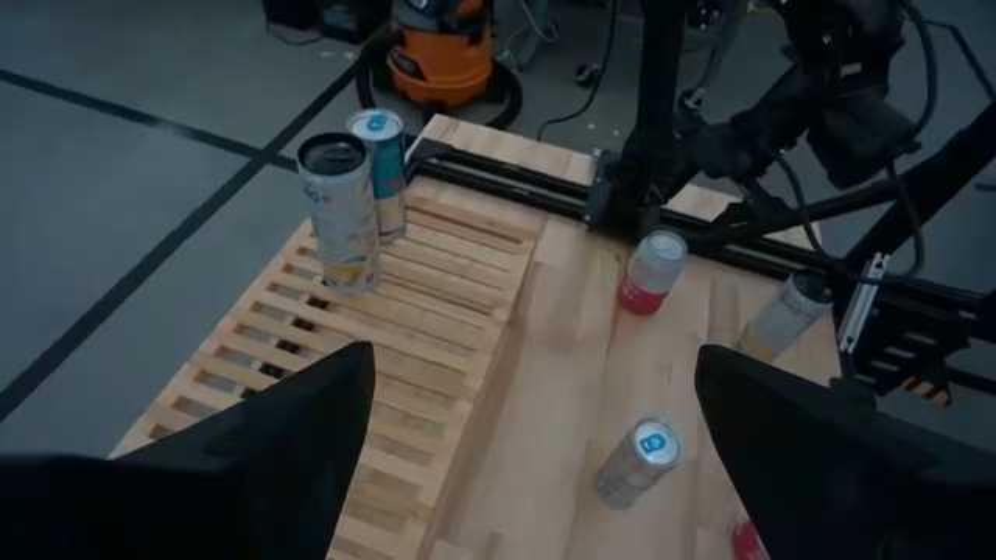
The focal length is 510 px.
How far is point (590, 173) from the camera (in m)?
0.934
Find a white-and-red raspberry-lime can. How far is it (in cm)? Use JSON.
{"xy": [659, 262], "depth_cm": 66.2}
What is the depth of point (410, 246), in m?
0.560
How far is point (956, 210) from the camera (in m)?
2.388
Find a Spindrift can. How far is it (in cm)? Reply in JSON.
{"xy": [800, 304], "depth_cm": 60.4}
